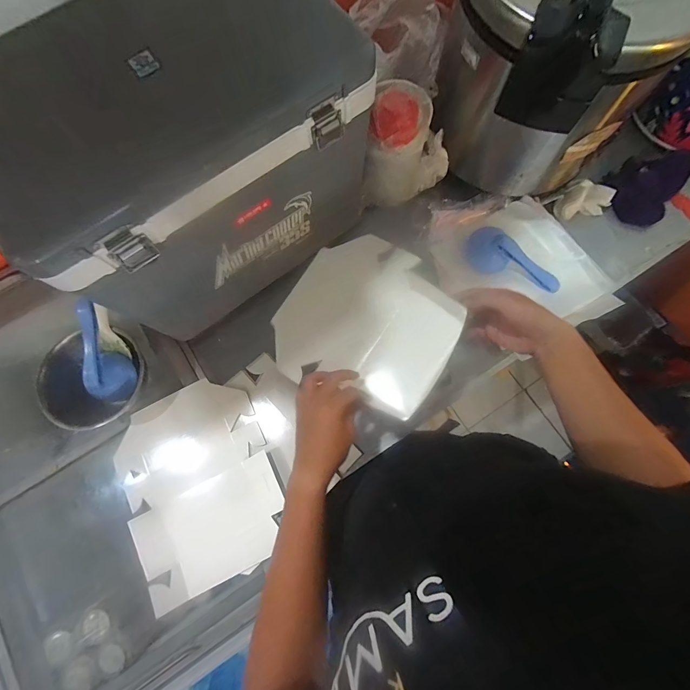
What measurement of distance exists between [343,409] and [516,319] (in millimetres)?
259

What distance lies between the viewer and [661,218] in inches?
29.74

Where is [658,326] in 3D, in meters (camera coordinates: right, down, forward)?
(1.232, -0.073, 1.369)

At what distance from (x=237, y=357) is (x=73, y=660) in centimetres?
60.5

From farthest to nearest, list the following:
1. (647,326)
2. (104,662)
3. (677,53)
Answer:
(647,326), (104,662), (677,53)

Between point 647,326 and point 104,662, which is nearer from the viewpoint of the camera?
point 104,662

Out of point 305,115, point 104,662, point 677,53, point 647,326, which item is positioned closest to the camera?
point 305,115

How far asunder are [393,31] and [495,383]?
1128 millimetres

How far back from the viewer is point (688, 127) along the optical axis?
2.454ft

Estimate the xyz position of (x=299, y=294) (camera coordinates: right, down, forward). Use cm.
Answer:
(-7.5, -8.4, 57.8)

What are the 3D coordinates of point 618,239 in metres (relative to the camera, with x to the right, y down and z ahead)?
(0.593, -0.228, 0.757)

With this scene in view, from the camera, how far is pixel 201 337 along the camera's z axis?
742mm

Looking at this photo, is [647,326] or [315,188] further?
[647,326]

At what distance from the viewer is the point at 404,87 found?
625 millimetres

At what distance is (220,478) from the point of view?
664 mm

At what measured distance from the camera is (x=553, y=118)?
51.6cm

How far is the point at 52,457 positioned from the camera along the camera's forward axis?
26.28 inches

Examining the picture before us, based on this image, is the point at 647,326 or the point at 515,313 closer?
the point at 515,313

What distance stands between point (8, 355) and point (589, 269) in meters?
1.31

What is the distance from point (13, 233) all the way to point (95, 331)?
306mm

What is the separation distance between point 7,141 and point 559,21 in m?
0.67

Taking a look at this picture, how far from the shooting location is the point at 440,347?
539 millimetres

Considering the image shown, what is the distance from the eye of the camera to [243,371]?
707 mm
